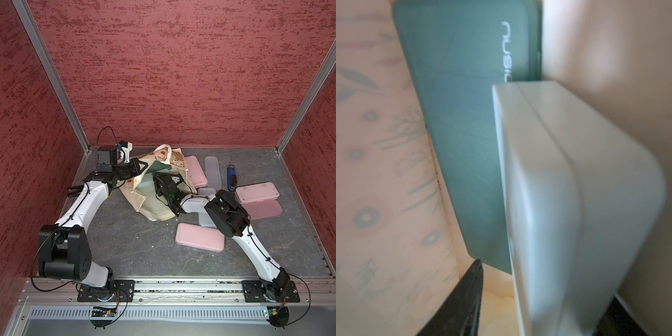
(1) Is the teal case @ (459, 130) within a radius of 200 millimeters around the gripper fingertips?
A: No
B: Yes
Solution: B: Yes
